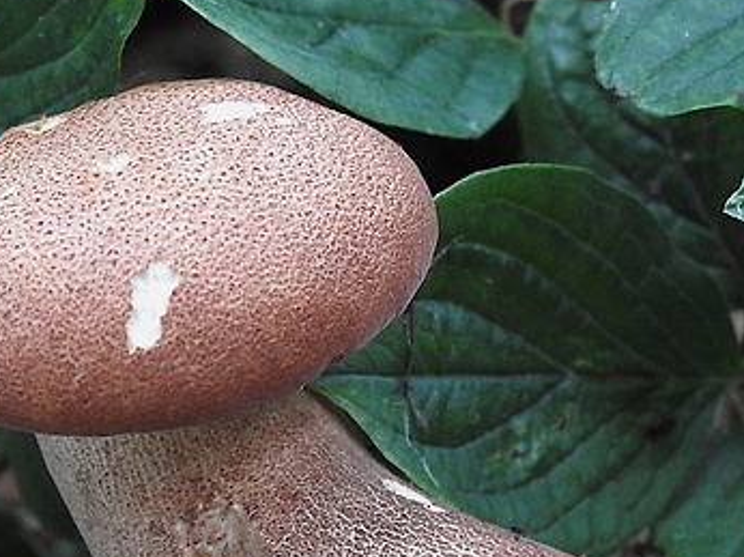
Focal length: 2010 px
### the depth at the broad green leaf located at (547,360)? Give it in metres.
about 0.314 meters

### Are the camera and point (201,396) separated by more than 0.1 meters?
yes

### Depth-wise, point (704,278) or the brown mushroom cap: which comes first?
the brown mushroom cap

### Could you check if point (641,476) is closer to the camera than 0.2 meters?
no

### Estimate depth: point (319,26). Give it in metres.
about 0.309 meters

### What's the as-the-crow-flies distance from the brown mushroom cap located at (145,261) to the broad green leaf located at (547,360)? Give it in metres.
about 0.084 meters

